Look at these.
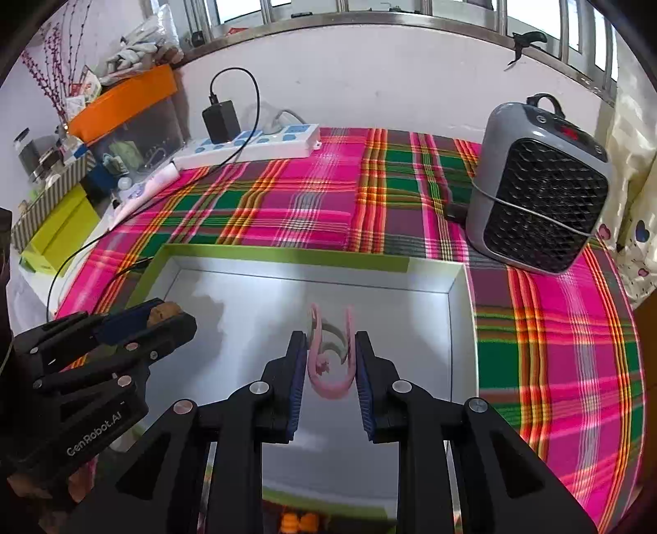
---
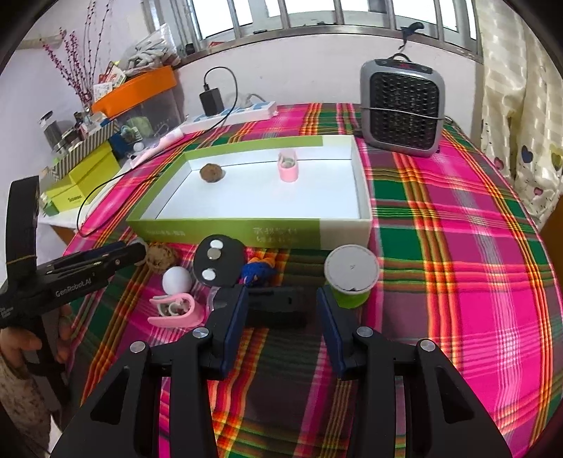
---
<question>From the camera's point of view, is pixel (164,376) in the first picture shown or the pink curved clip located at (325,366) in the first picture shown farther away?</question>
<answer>Measured from the camera, the farther of the pink curved clip located at (325,366) in the first picture shown and pixel (164,376) in the first picture shown is pixel (164,376) in the first picture shown.</answer>
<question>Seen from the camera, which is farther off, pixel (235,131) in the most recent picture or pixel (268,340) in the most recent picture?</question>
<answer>Of pixel (235,131) in the most recent picture and pixel (268,340) in the most recent picture, the camera is farther from pixel (235,131) in the most recent picture.</answer>
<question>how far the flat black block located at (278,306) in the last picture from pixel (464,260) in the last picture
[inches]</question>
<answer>Measured point to point, the flat black block located at (278,306) in the last picture and pixel (464,260) in the last picture are 6.4 inches apart.</answer>
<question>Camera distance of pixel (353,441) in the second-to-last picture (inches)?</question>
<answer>The estimated depth of pixel (353,441) in the second-to-last picture from the camera is 4.8 inches.</answer>
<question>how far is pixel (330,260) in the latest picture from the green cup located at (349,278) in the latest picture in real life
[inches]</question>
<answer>The vector from the green cup located at (349,278) in the latest picture to pixel (330,260) in the latest picture has a length of 0.7 inches.</answer>
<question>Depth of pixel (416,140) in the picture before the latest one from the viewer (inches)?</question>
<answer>Measured from the camera, pixel (416,140) in the picture before the latest one is 13.2 inches away.</answer>
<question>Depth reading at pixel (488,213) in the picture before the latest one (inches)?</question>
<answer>The distance from the camera to pixel (488,213) in the picture before the latest one is 6.1 inches.</answer>
